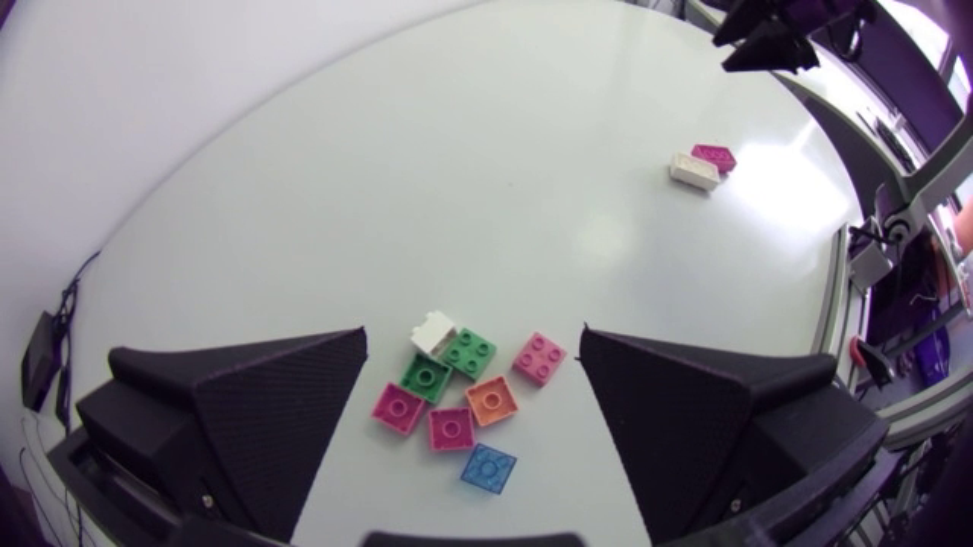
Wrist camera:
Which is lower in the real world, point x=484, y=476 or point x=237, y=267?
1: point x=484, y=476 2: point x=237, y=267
2: point x=237, y=267
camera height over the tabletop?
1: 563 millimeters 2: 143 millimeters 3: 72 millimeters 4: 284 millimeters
4: 284 millimeters
